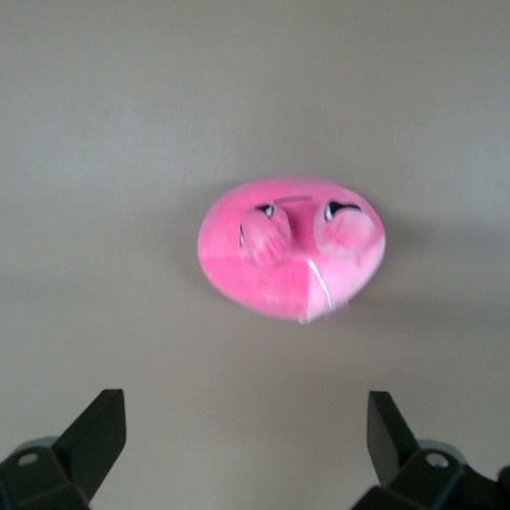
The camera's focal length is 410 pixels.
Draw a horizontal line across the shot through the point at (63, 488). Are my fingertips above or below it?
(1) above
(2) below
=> 1
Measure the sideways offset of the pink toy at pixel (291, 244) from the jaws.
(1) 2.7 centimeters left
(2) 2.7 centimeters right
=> 2
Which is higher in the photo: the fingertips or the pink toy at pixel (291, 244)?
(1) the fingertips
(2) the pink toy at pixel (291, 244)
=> 2
